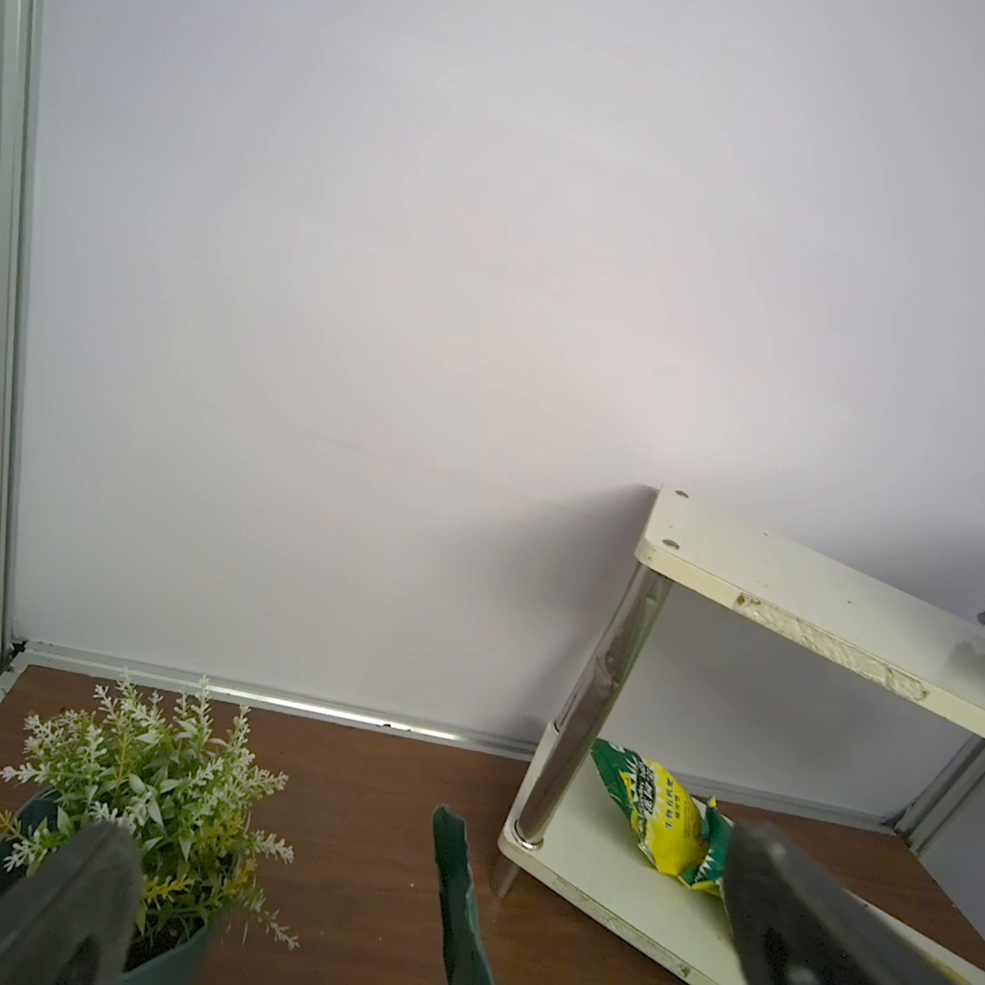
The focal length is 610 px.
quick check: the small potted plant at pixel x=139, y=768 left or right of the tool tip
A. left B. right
A. left
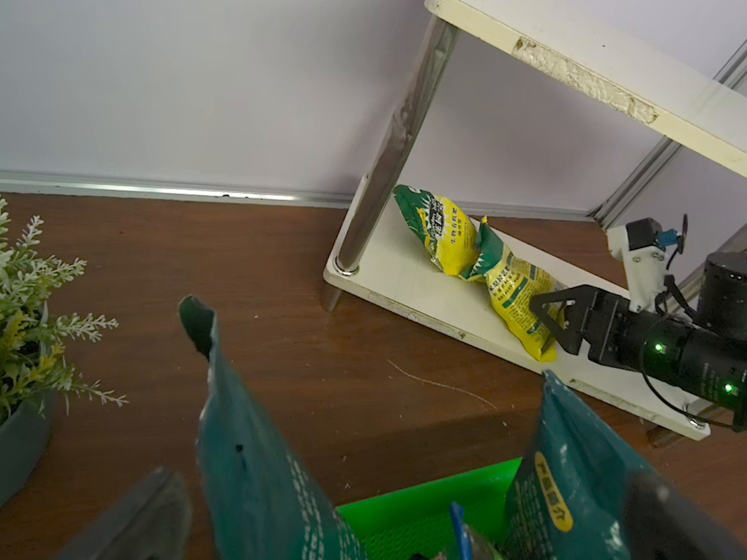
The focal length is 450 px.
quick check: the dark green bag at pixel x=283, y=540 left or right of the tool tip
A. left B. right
A. left
